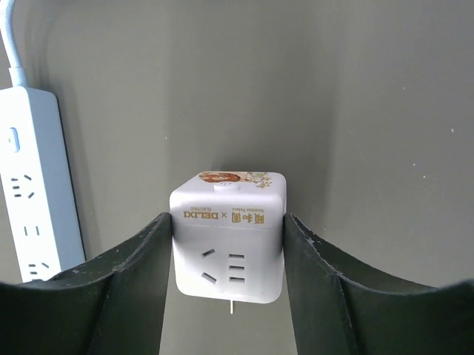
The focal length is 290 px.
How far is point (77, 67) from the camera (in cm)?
22.1
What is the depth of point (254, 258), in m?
0.133
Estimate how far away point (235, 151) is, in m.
0.196
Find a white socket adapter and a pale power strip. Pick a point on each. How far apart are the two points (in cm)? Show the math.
White socket adapter: at (227, 214), depth ≈ 13.1 cm
Pale power strip: at (33, 163), depth ≈ 21.1 cm
Gap across the image ≈ 14.8 cm
Depth gap = 21.1 − 13.1 = 8.0 cm
Distance = √(gap across the image² + depth gap²) = √(14.8² + 8.0²) = 16.8 cm
